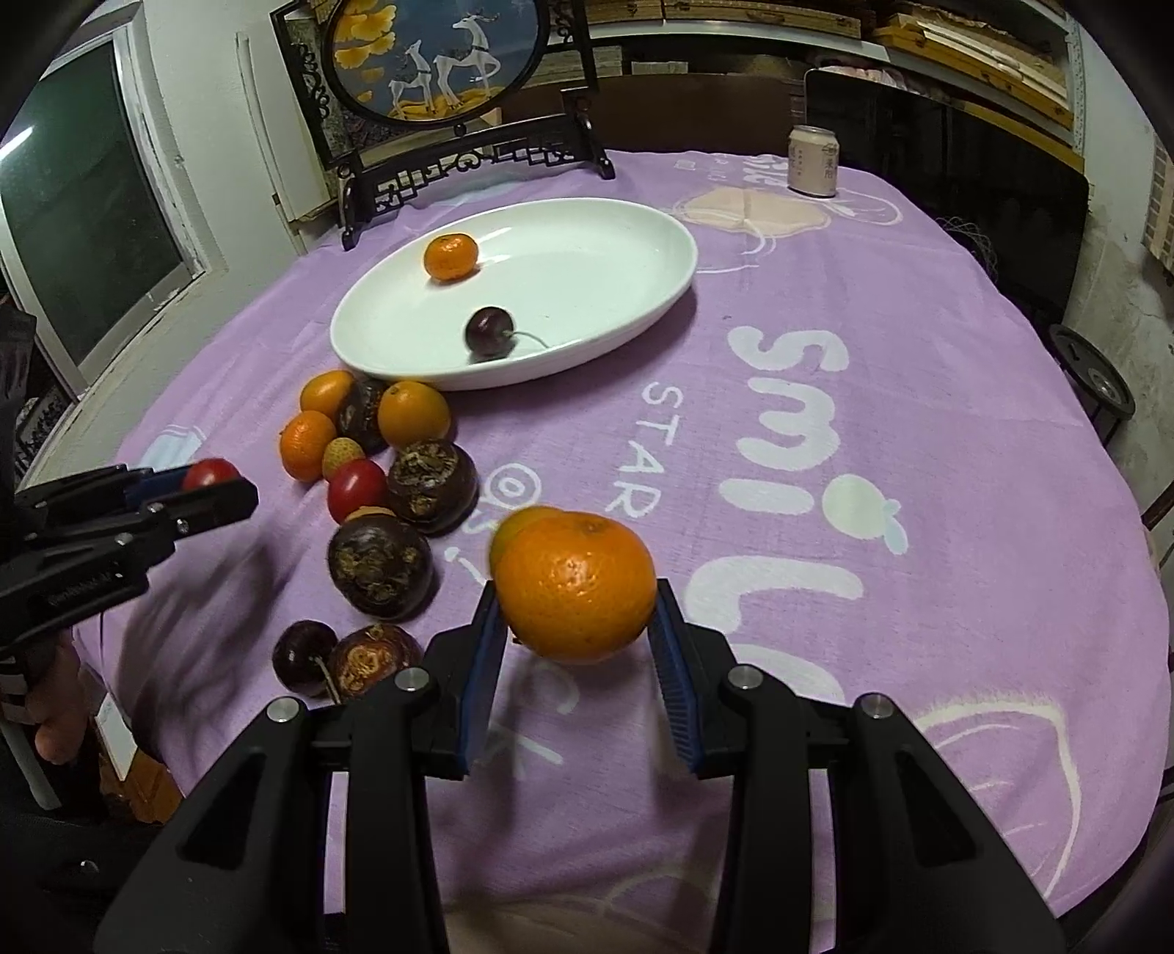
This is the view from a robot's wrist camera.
est. distance the can at (813,162) to the tangerine at (577,588) - 56.7 centimeters.
the tangerine width (real) - 4.0 centimeters.
less depth (the tangerine vs the can) - The tangerine.
